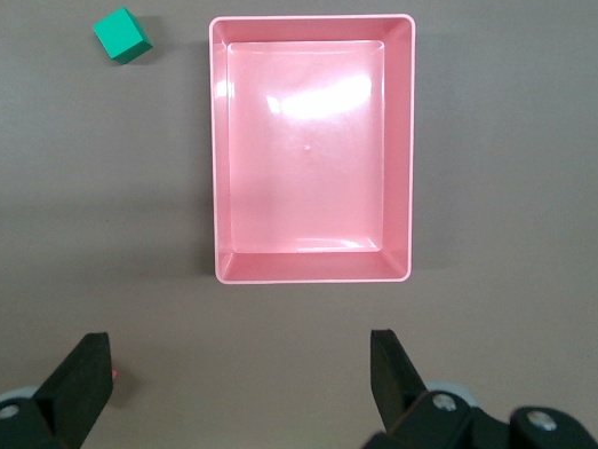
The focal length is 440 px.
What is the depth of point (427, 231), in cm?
63.6
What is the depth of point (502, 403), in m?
0.665
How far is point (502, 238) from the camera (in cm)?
63.6
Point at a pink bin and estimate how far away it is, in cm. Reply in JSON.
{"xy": [311, 93], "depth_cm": 61.6}
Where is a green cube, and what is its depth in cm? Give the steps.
Position in the image: (124, 39)
Endpoints: (109, 14), (135, 57)
Size in pixels = √((135 − 109)² + (57 − 14)²) = 50 px
Actual size ≈ 6.2 cm
Depth = focal length × actual size ÷ size in pixels = 440 × 6.2 ÷ 50 = 54.6 cm
